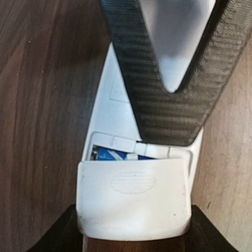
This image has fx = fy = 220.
In image space from the wrist cam, does the gripper go up or down toward the cover at (132, 197)? -> up
How far is the remote control at (113, 98) from the fingertips, broken down into sideways, up-down and forward-back? -> 0.9 cm left, then 4.7 cm up, then 3.0 cm forward
